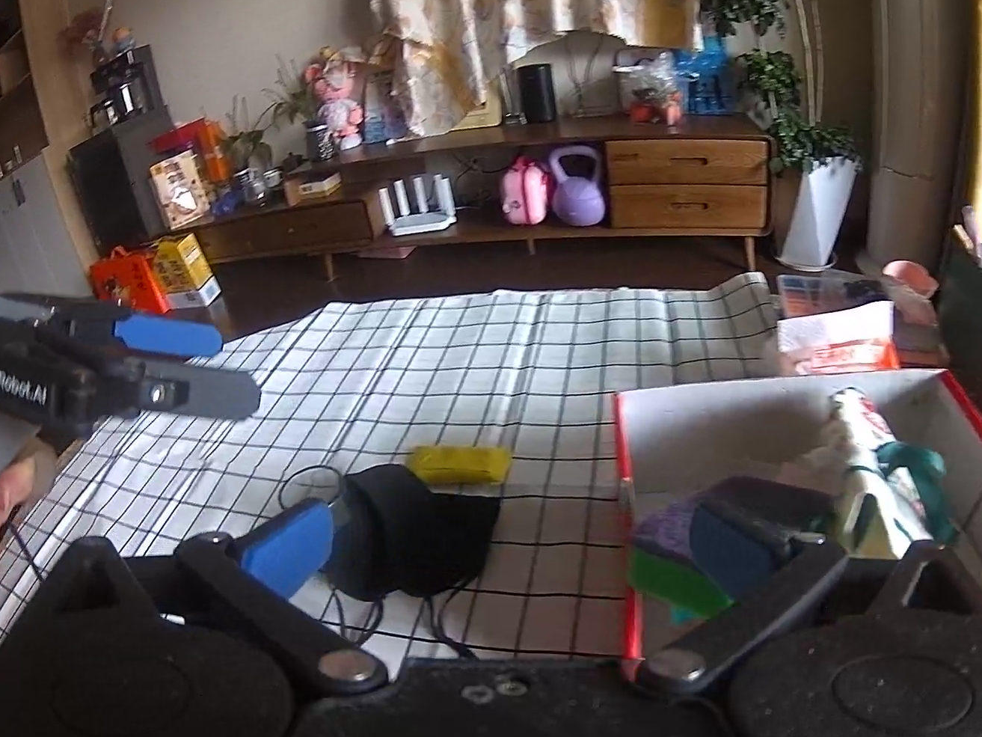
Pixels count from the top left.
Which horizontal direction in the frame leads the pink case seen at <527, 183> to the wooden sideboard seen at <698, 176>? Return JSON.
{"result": "right"}

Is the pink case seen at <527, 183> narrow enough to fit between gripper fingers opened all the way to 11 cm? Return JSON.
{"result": false}

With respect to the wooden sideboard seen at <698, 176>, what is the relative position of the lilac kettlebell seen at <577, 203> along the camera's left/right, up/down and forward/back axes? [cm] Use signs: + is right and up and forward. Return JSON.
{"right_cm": -34.6, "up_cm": -5.8, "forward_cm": 14.1}

